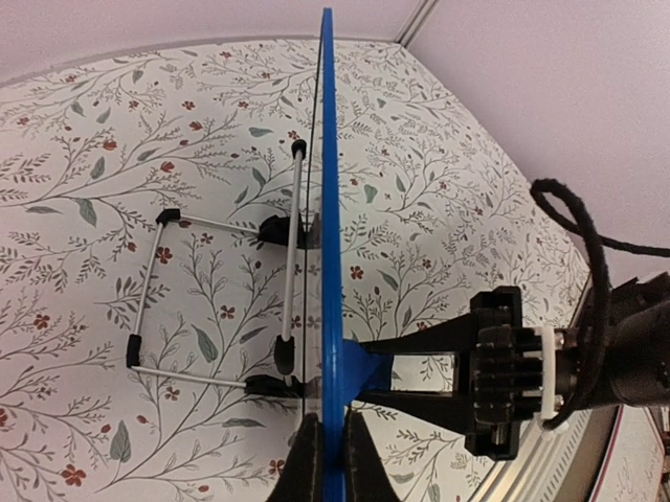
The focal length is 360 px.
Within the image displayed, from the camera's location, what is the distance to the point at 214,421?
0.249 metres

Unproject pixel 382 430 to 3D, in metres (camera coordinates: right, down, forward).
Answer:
(0.047, 0.171, 0.300)

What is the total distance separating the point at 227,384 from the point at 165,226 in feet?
0.517

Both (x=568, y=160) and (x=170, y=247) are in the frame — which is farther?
(x=568, y=160)

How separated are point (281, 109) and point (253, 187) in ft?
0.499

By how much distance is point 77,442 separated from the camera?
19.3cm

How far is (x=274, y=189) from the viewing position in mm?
389

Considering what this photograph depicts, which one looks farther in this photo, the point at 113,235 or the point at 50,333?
the point at 113,235

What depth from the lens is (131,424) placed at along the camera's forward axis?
22.0 centimetres

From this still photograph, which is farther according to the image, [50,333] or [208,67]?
[208,67]

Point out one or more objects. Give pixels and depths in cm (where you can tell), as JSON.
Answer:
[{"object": "flowered counter", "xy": [94, 126], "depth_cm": 32.9}, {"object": "wire stand", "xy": [157, 292]}]

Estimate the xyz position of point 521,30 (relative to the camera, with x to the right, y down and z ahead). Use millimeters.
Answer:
(418, -474, 610)

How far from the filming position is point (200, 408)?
9.86 inches

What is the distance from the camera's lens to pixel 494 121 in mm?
749

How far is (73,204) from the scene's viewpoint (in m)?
0.281

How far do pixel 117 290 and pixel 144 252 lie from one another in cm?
4.4

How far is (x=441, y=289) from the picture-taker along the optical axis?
1.375 feet

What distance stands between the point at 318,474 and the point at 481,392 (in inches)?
5.27
